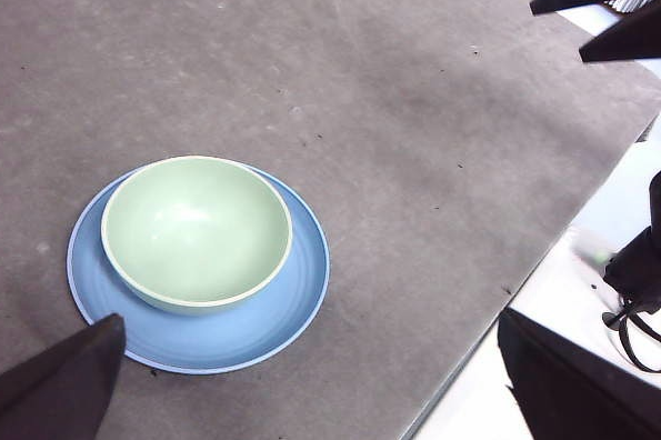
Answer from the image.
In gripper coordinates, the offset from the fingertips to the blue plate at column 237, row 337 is 59 mm to the left, 158 mm down and 218 mm forward.
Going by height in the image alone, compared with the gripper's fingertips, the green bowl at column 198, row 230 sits higher.
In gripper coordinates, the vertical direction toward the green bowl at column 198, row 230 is down.
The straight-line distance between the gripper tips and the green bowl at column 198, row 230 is 326 mm.
